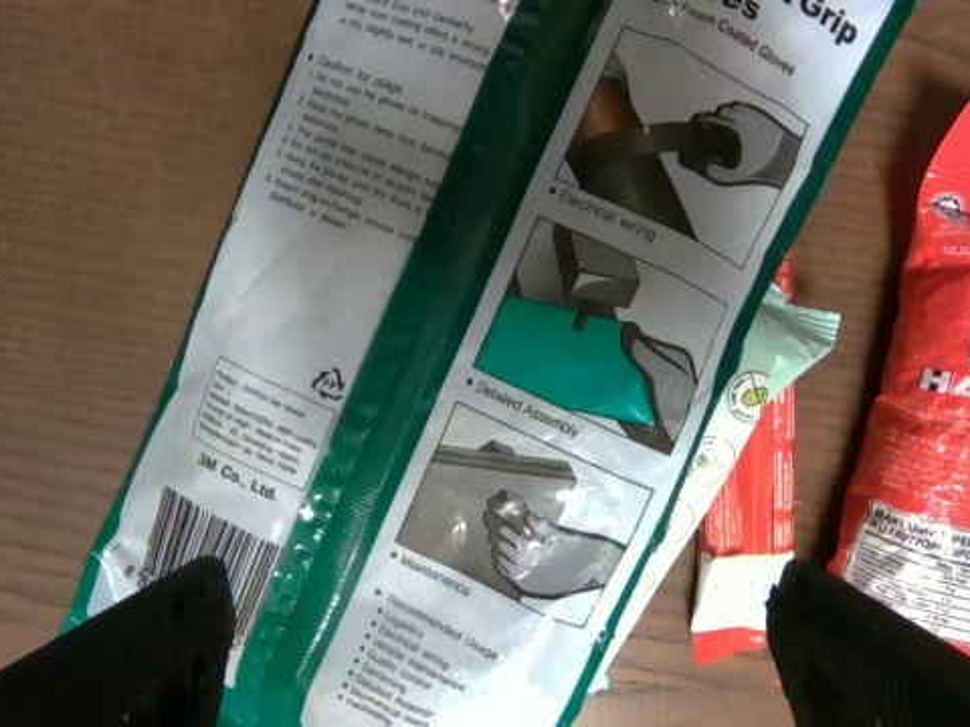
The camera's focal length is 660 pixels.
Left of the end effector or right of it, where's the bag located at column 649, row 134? Right
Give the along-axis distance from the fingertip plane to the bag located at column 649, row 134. 0.083 m
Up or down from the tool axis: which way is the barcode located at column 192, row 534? Down
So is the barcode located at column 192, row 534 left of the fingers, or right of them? Left
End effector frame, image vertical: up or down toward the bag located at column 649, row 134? Up
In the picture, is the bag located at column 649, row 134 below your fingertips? No
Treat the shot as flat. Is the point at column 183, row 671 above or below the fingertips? Below
